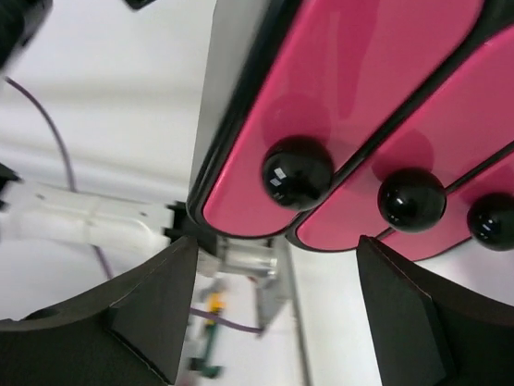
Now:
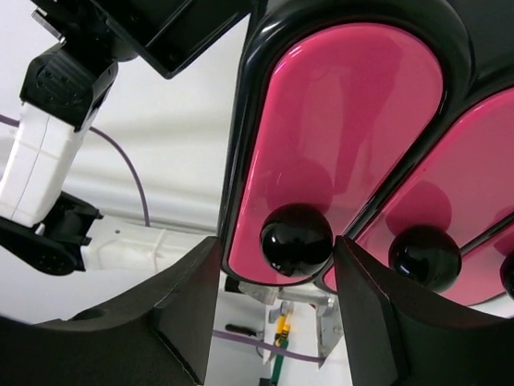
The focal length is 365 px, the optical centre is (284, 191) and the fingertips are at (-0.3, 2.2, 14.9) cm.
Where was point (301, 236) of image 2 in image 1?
[306, 168]
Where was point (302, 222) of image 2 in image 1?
[310, 153]
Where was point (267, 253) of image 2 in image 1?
[270, 184]
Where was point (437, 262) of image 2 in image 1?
[426, 201]
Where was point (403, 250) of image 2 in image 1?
[394, 190]
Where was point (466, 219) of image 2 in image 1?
[451, 162]
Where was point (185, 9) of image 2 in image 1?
out of view
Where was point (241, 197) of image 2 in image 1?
[239, 132]
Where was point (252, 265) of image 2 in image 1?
[231, 212]
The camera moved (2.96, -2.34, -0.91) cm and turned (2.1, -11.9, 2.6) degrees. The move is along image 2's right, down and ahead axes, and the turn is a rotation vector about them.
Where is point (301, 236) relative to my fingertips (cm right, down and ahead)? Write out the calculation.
Match in image 1: (306, 168)
Lens distortion: small
Corrected for the turn = (306, 168) rotated by (-2.1, 11.9, -2.6) degrees = (383, 178)
Disparity in x = 383 − 301 = 82 px
Pixels from centre = 383 − 284 = 99 px
Depth = (focal length × move right − pixels from centre × move ahead) / disparity = (365 × 2.96 − 99 × (-0.91)) / 82 = (1080.4 − (-90.09)) / 82 = 1170.49 / 82 = 14.3 cm
Right of the camera = (x − centre x) × depth / focal length = (301 − 284) × 14.3 / 365 = 0.7 cm
Down from the camera = (y − centre y) × depth / focal length = (236 − 191) × 14.3 / 365 = 1.8 cm
From the fingertips = (right, down, depth) − fingertips = (0.7, 1.8, 14.3) − (-0.3, 2.2, 14.9) = (1.0, -0.4, -0.6) cm
Between the fingers? yes
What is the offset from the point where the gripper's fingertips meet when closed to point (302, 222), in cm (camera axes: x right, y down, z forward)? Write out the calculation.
Match in image 1: (310, 153)
Lens distortion: small
Corrected for the turn = (310, 153) rotated by (-2.1, 11.9, -2.6) degrees = (387, 162)
Disparity in x = 387 − 302 = 85 px
Pixels from centre = 387 − 284 = 103 px
Depth = (focal length × move right − pixels from centre × move ahead) / disparity = (365 × 2.96 − 103 × (-0.91)) / 85 = (1080.4 − (-93.73)) / 85 = 1174.13 / 85 = 13.8 cm
Right of the camera = (x − centre x) × depth / focal length = (302 − 284) × 13.8 / 365 = 0.7 cm
Down from the camera = (y − centre y) × depth / focal length = (222 − 191) × 13.8 / 365 = 1.2 cm
From the fingertips = (right, down, depth) − fingertips = (0.7, 1.2, 13.8) − (-0.3, 2.2, 14.9) = (1.0, -1.0, -1.1) cm
Between the fingers? maybe
